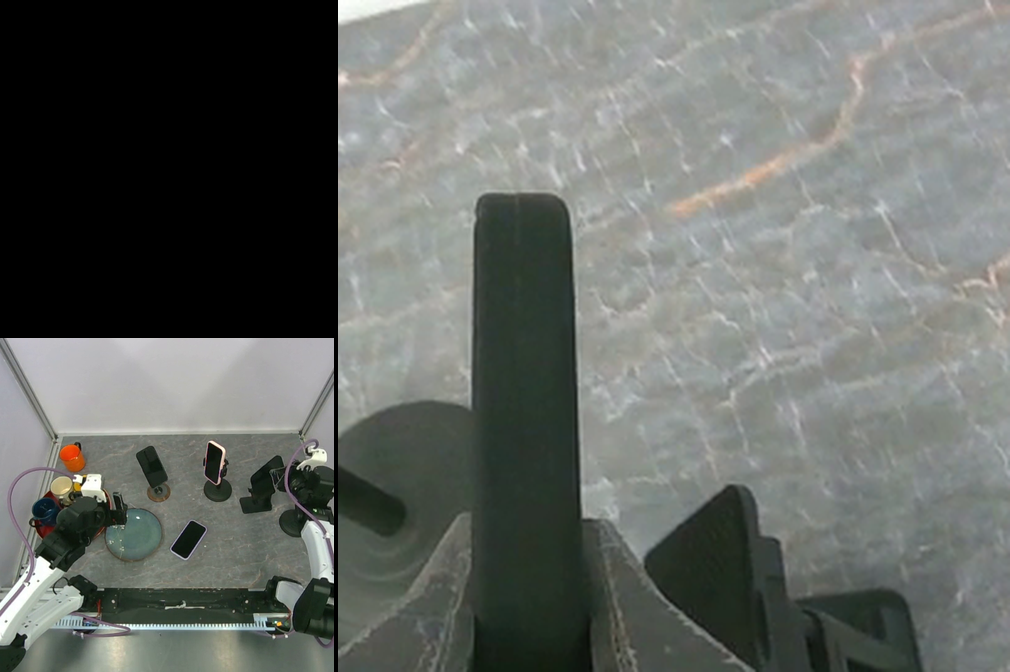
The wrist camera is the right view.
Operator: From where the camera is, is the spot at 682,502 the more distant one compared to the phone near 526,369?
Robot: yes
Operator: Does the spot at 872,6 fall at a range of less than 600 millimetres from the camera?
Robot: yes
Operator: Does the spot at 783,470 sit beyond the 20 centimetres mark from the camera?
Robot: yes
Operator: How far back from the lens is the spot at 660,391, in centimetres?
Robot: 39.5 centimetres
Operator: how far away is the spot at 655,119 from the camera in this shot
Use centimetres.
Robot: 46.1 centimetres
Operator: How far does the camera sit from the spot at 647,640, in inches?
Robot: 3.7 inches
